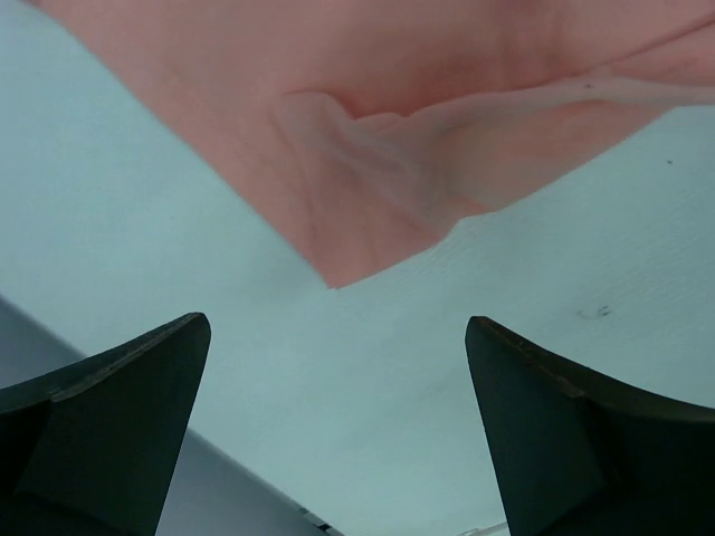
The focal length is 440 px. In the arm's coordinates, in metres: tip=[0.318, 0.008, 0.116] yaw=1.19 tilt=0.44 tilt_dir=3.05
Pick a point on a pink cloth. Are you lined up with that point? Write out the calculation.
Pink cloth: pixel (371, 123)
Going straight down, the gripper lands at: (367, 228)
Offset right in the picture ≈ 0.001 m
Offset up in the picture ≈ 0.053 m
Picture right, in the arm's axes = (cos(yaw), sin(yaw)) = (cos(1.19), sin(1.19)) = (0.372, 0.928)
Picture up, in the arm's axes = (-sin(yaw), cos(yaw)) = (-0.928, 0.372)
Move = offset right × picture right + offset up × picture up = 0.001 × (0.372, 0.928) + 0.053 × (-0.928, 0.372) = (-0.049, 0.021) m
New position = tip + move = (0.318, 0.008) + (-0.049, 0.021) = (0.269, 0.029) m
Length of the move = √((-0.049)² + 0.021²) = 0.053 m
Lined up (within 0.02 m)? 0.053 ≥ 0.02, so no
